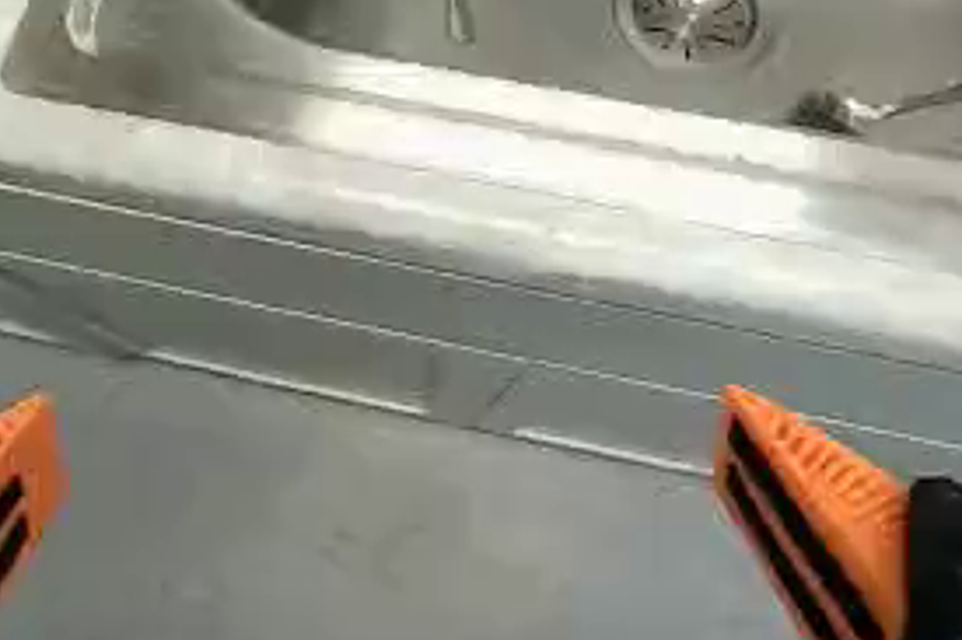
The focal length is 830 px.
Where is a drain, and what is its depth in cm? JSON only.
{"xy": [687, 12], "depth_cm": 58.2}
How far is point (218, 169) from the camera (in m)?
0.314
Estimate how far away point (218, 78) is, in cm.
32.4
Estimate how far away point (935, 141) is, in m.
0.538
